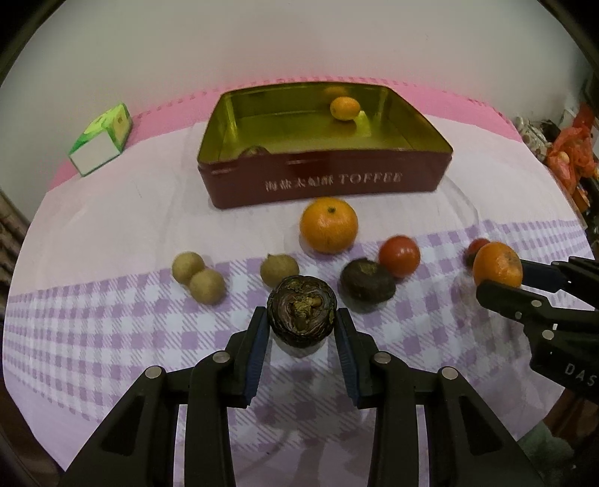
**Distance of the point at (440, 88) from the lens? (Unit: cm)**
38.7 centimetres.

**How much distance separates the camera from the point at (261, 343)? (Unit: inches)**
4.0 inches.

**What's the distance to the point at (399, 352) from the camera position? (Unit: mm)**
135 millimetres.

